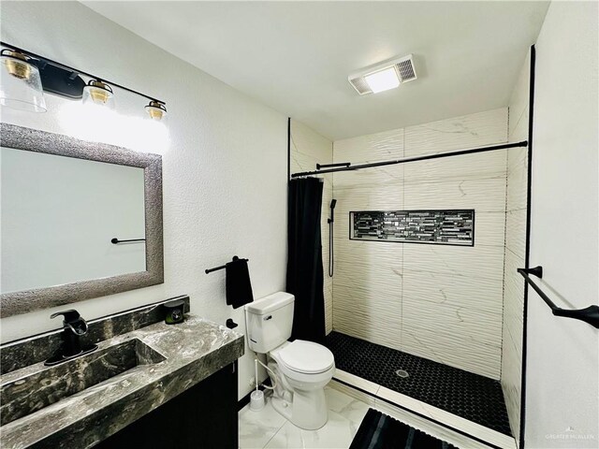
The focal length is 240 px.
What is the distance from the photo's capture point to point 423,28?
1.24 metres

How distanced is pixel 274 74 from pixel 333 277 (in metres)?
2.20

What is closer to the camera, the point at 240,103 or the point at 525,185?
the point at 525,185

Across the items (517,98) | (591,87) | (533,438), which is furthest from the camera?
(517,98)

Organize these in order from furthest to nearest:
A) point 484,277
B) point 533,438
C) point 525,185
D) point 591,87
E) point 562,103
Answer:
1. point 484,277
2. point 525,185
3. point 533,438
4. point 562,103
5. point 591,87

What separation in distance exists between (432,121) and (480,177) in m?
0.69

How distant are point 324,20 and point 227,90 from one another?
856 mm

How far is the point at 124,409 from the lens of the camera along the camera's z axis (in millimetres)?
779

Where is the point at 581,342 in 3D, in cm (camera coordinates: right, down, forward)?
(82, 34, 71)

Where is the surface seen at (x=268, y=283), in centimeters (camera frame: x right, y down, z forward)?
(-27, 52, 213)

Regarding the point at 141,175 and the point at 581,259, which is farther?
the point at 141,175

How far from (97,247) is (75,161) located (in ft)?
1.34

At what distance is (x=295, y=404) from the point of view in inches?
68.9

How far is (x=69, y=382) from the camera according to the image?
0.99 meters

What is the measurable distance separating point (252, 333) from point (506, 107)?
110 inches

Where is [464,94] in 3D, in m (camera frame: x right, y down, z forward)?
(1.26, -1.00, 1.87)

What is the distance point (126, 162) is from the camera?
126 cm

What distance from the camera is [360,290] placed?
2775mm

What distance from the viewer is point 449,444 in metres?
1.59

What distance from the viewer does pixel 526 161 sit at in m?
1.41

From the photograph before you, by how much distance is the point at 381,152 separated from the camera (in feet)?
8.73

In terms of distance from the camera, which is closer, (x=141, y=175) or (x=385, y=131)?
(x=141, y=175)

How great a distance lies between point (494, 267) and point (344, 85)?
196 cm
